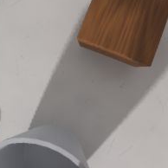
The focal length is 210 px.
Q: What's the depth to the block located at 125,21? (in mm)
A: 133
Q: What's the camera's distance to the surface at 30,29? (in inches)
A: 7.4
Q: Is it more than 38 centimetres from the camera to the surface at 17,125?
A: Nope
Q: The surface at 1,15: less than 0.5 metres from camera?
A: Yep
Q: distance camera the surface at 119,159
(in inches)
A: 7.6
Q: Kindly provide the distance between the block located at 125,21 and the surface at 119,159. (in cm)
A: 13.1
